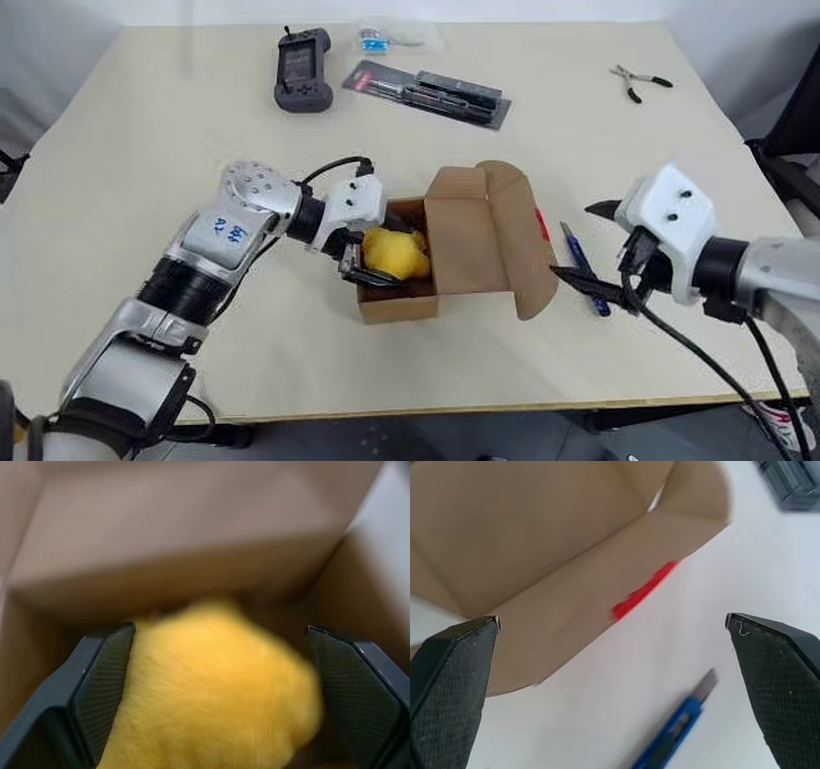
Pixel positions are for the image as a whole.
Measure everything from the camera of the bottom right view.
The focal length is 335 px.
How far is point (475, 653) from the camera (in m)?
0.08
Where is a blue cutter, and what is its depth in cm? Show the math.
Pixel: (660, 752)
Endpoints: (657, 735), (676, 749)
Apparent span = sqrt((676 - 657)**2 + (749 - 735)**2) = 24 px
Real span ~ 1.3 cm
Distance = focal length * real span / apparent span = 335 * 1.3 / 24 = 18.1 cm
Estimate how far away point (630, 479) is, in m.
0.26
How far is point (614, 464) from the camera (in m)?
0.25
